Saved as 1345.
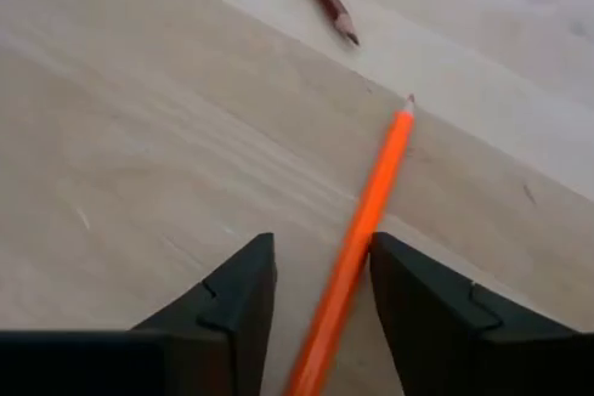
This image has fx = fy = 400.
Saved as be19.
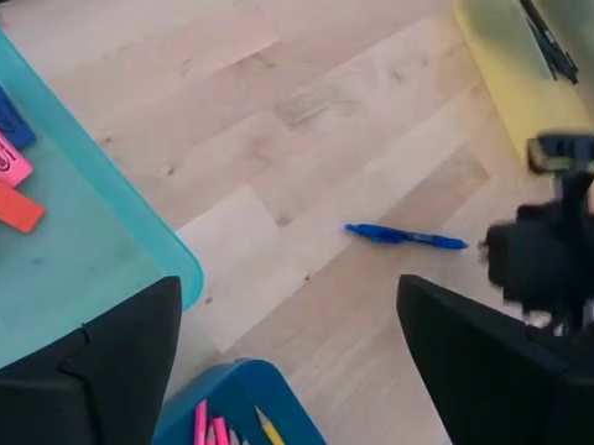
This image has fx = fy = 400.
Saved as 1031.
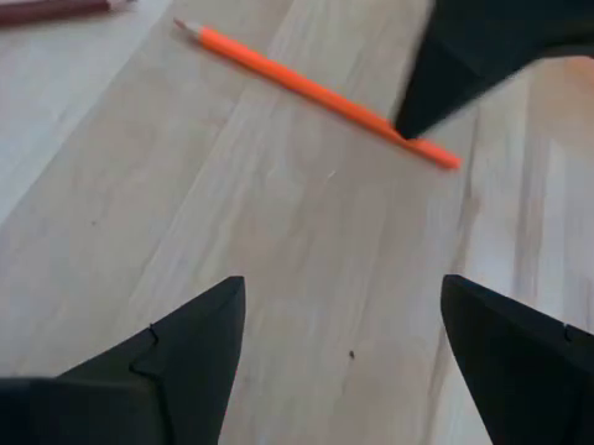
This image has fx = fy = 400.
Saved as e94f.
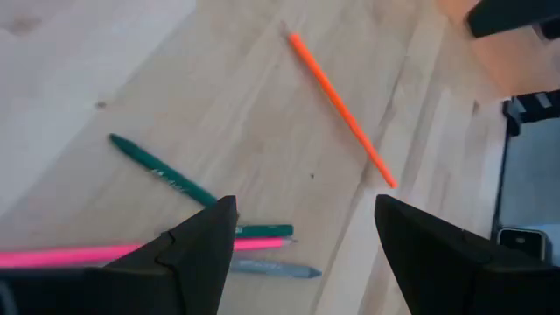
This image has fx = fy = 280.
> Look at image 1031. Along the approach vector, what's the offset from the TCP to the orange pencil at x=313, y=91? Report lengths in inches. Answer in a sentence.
Along the tool axis, the orange pencil at x=313, y=91 sits beyond the tool tip by 4.8 inches.
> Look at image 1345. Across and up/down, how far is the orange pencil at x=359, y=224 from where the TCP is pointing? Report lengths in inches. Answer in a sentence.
In the wrist camera view, aligning the jaws with the orange pencil at x=359, y=224 takes a move of 0.3 inches to the right and 0.5 inches up.
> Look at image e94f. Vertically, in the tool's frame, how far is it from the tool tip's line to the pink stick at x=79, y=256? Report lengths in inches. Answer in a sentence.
The up/down move of the end effector in its own frame that lines it up with the pink stick at x=79, y=256 is 1.5 inches down.
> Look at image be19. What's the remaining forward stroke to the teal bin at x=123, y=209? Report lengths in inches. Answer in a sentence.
Along the tool axis, the teal bin at x=123, y=209 sits beyond the tool tip by 6.8 inches.
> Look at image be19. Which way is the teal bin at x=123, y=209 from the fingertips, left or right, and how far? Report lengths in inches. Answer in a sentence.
The horizontal offset in the image from the tool tip to the teal bin at x=123, y=209 is 4.1 inches to the left.
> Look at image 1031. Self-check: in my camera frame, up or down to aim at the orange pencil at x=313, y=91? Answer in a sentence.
In the gripper's camera frame, the direction toward the orange pencil at x=313, y=91 is up.
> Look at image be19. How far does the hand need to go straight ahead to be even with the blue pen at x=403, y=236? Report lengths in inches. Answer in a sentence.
The along-axis distance from the fingertips to the blue pen at x=403, y=236 works out to 10.0 inches.
